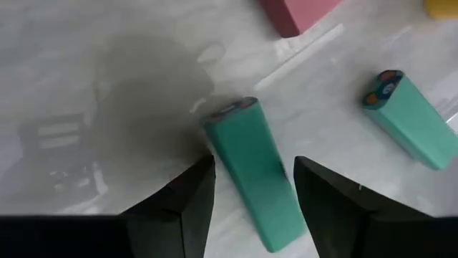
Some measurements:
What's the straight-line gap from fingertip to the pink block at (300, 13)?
7.0 cm
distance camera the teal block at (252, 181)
10.0 cm
